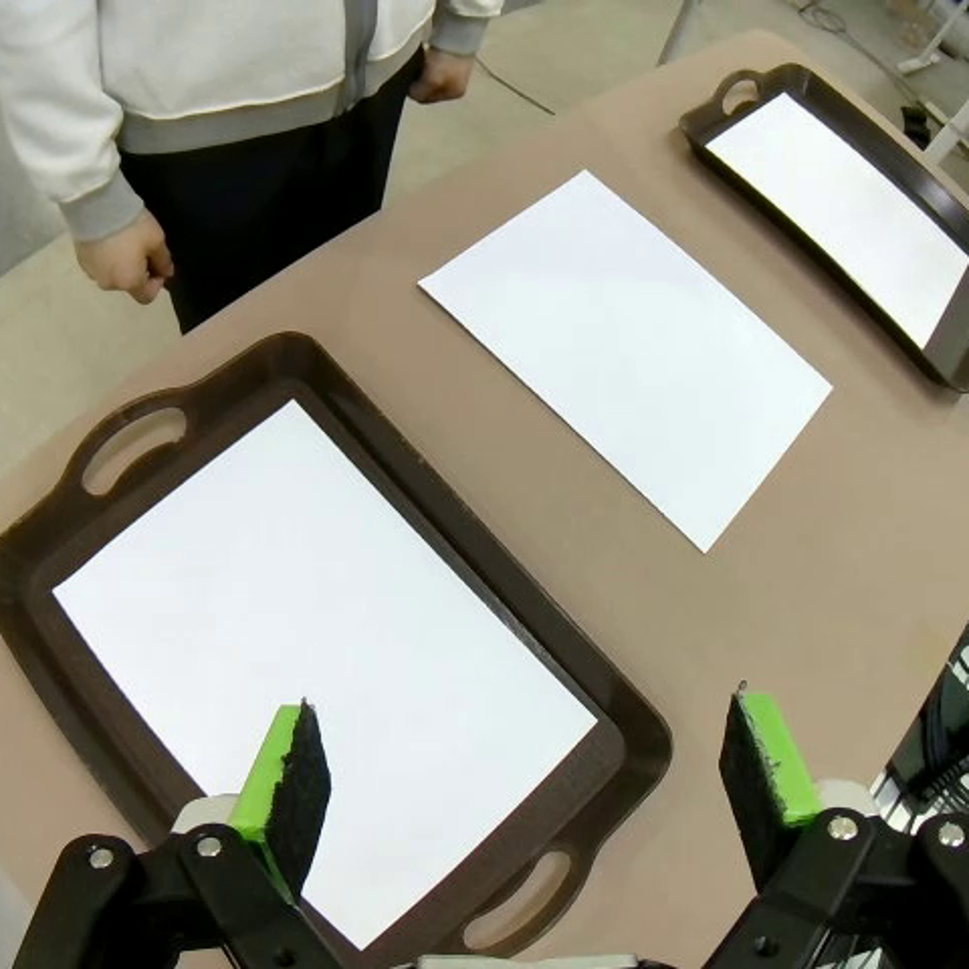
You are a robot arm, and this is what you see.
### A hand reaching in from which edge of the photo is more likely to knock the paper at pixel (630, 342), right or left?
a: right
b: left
a

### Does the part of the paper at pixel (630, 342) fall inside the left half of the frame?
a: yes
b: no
b

